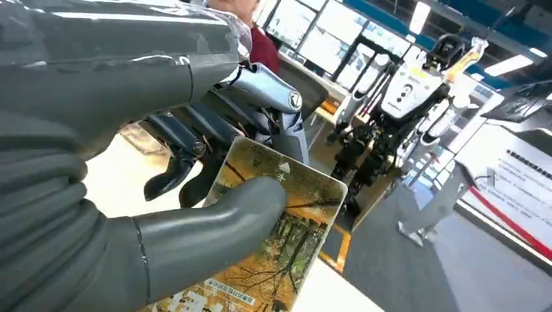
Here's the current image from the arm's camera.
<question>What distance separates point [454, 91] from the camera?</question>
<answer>170.4 centimetres</answer>
